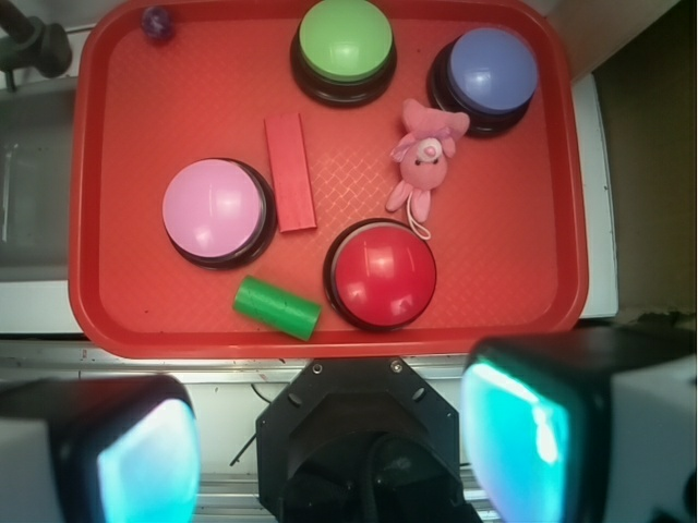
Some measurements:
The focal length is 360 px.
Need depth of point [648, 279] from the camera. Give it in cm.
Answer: 27 cm.
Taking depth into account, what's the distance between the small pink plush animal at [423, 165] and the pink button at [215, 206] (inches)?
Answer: 6 in.
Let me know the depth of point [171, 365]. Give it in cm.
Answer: 29 cm.
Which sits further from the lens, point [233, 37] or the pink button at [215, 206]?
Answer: Point [233, 37].
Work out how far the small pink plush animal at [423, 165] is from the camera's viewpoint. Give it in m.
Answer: 0.26 m.
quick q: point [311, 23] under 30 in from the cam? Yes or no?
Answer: Yes.
